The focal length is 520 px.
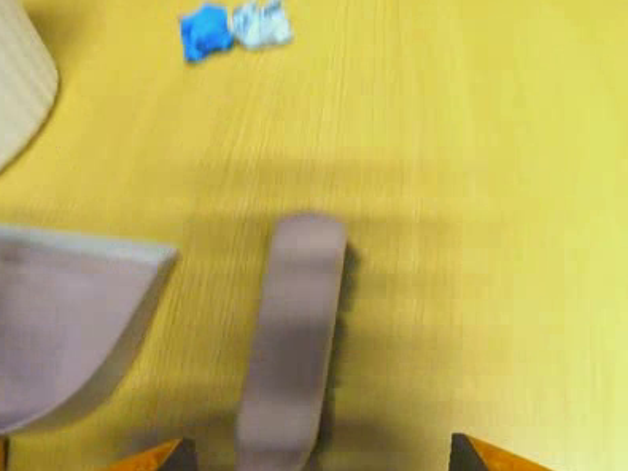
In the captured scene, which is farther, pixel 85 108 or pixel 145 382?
pixel 85 108

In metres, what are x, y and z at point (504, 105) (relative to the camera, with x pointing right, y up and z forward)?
(0.125, 0.097, 0.307)

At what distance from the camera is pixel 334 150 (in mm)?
303

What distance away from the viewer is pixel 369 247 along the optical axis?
26.9cm

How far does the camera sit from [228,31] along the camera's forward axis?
1.197ft

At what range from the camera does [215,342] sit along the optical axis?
253 mm

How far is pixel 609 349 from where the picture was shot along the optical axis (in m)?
0.223

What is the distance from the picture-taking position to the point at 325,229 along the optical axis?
22.9 centimetres

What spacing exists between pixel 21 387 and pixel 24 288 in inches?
2.73

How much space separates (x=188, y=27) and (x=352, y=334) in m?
0.299

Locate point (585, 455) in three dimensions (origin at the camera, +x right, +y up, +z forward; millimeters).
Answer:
(132, -120, 199)

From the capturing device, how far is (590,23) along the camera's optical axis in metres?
0.347

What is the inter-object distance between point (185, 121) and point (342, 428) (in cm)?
24.1

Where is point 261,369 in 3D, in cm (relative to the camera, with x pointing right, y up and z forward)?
(-2.2, -6.4, 20.5)

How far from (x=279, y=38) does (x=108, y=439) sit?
0.325 meters

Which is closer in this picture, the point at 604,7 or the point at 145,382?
the point at 145,382

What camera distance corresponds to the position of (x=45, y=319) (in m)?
0.264

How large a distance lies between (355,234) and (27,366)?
20.7 cm

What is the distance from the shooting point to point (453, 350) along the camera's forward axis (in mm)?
236

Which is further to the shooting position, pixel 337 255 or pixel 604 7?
pixel 604 7

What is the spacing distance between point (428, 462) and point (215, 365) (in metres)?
0.118
